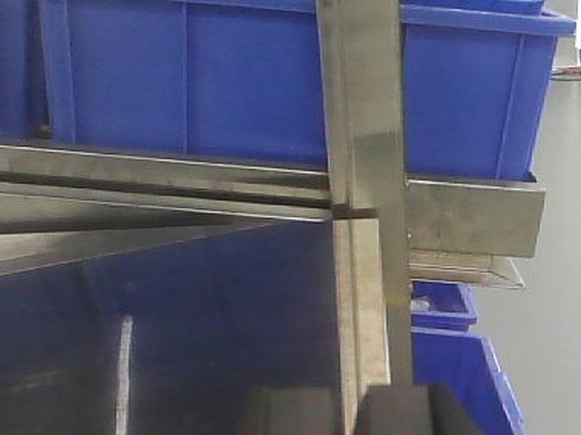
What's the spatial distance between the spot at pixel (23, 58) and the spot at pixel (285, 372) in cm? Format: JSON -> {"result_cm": 47.1}
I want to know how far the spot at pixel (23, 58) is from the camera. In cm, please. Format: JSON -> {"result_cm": 73.3}
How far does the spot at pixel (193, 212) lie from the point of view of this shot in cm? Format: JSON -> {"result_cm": 65.1}
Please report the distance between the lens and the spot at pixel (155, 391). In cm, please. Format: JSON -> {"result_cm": 40.2}
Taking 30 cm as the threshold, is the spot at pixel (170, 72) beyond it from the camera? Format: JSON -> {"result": true}
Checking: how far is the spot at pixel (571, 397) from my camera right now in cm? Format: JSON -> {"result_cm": 153.9}
